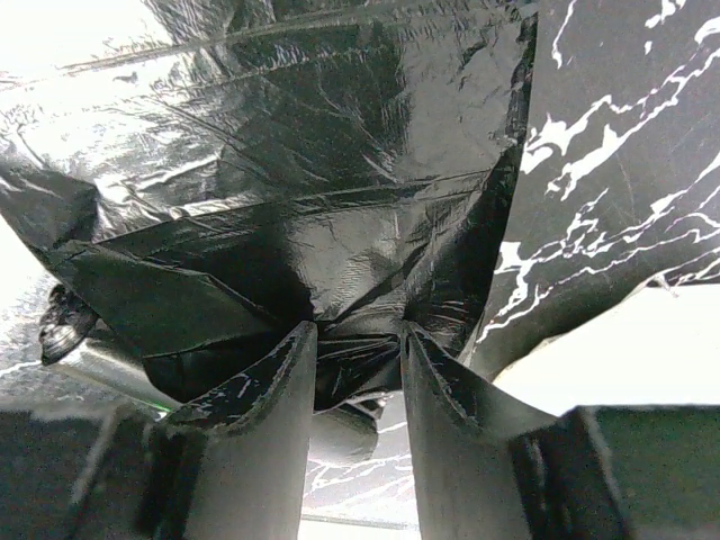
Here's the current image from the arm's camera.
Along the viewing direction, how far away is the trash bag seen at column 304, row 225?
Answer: Maybe 11.8 centimeters.
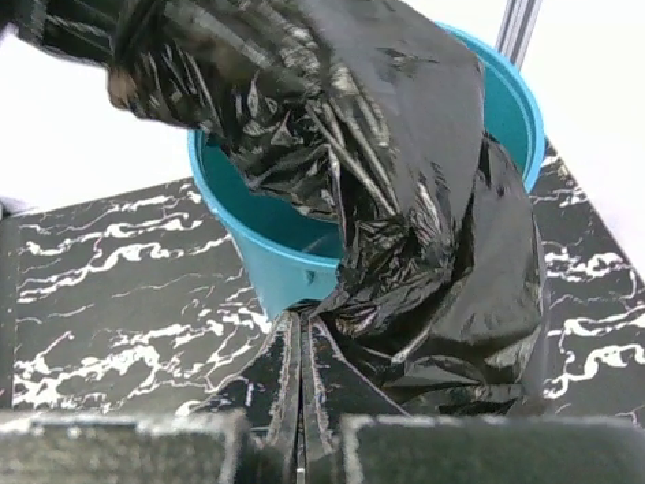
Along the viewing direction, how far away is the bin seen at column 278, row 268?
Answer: Maybe 35.2 centimeters.
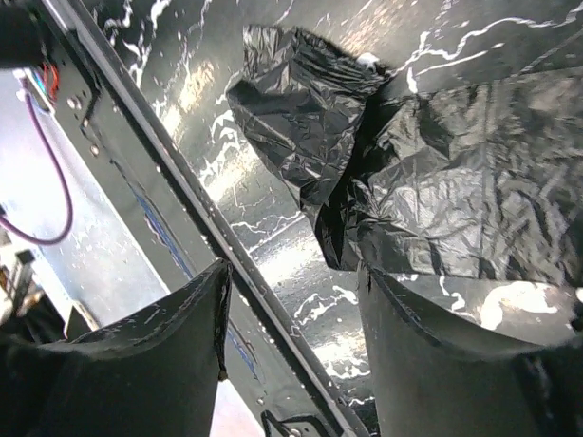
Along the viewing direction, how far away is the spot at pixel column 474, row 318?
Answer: Maybe 24.7 centimeters.
